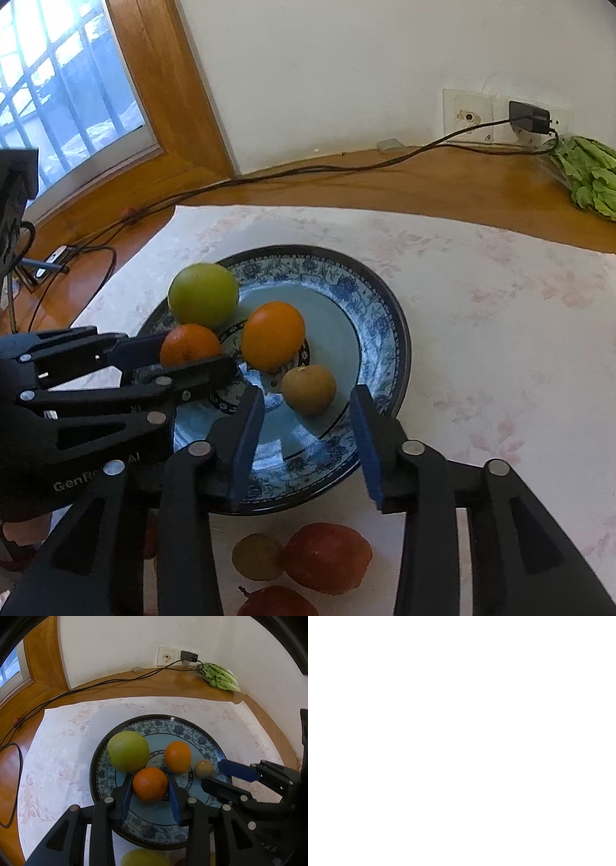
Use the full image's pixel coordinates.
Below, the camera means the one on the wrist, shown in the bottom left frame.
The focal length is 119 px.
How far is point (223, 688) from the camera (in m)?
0.349
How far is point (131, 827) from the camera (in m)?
0.095
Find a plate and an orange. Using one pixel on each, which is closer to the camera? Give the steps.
Plate: at (192, 725), depth ~ 17.3 cm
Orange: at (150, 784), depth ~ 9.8 cm
Comparison: 9.8 < 17.3
Answer: orange
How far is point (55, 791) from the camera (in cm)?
10.9
